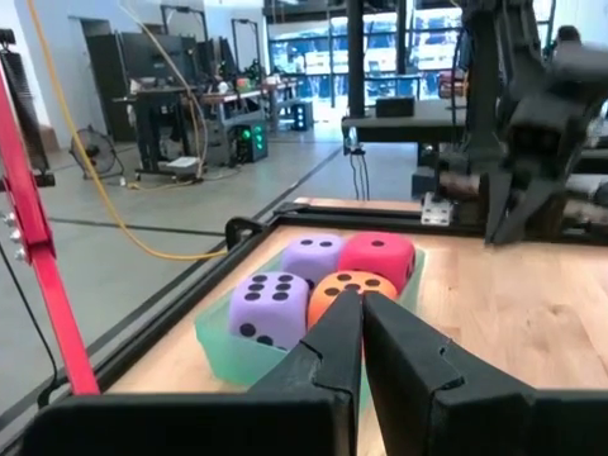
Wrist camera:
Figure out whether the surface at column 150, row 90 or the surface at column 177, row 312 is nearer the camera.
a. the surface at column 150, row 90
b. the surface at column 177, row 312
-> b. the surface at column 177, row 312
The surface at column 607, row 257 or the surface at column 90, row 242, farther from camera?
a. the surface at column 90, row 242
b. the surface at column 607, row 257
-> a. the surface at column 90, row 242
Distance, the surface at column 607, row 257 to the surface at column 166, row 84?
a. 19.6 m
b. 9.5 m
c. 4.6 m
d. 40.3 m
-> c. 4.6 m
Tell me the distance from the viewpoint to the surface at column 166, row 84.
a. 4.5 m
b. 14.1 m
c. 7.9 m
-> a. 4.5 m
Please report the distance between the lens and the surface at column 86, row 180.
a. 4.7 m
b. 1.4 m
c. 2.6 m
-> a. 4.7 m
